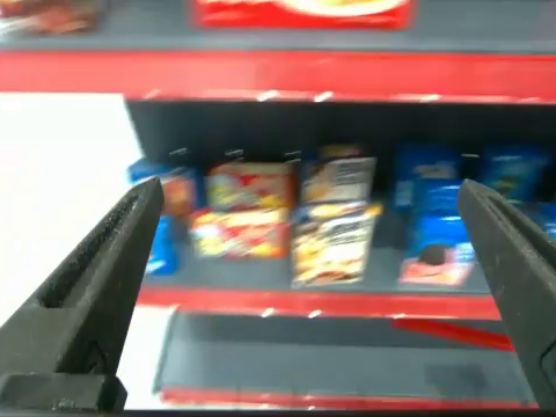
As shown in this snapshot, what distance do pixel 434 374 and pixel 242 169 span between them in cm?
68.3

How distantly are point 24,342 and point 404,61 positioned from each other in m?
0.331

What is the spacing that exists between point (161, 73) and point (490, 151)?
596 mm

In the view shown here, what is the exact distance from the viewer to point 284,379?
0.921 m

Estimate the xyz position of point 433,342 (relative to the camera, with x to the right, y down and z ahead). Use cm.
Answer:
(39.8, 34.1, 97.1)

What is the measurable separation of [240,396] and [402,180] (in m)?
0.620

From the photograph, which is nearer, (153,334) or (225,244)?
(225,244)

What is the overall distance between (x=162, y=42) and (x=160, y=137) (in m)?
0.437

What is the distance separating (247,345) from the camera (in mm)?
976

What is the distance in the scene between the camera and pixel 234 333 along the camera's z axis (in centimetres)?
99.8

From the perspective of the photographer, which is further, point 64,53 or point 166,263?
point 166,263

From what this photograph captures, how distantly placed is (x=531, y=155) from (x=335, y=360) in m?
0.623

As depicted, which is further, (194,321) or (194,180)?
(194,321)

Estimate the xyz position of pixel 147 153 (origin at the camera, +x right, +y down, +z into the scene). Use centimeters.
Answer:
(-26.5, -11.2, 78.8)

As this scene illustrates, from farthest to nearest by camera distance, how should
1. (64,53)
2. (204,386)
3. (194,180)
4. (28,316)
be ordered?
(204,386) > (194,180) > (64,53) > (28,316)

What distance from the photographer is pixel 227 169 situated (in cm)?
71.1

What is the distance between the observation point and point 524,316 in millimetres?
87

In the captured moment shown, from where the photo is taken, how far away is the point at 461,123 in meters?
0.706

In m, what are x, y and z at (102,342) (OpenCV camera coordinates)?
(-0.036, 0.028, 0.080)

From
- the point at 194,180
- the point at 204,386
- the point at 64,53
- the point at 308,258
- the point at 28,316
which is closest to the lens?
the point at 28,316

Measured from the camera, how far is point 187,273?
66.1cm

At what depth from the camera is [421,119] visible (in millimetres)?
707

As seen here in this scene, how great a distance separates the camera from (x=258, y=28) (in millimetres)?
362
